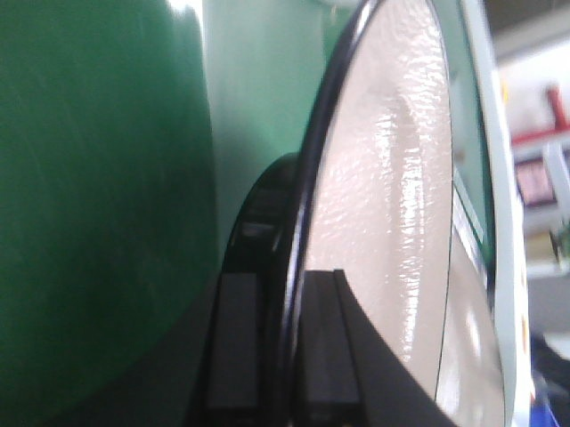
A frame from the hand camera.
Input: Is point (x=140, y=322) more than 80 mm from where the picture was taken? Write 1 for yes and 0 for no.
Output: 1
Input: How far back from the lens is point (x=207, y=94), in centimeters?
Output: 26.2 cm
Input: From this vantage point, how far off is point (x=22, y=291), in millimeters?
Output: 157 mm
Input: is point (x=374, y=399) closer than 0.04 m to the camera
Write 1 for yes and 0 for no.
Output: 0
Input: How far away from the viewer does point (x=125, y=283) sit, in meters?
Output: 0.194 m
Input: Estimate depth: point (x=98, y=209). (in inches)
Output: 7.4 in
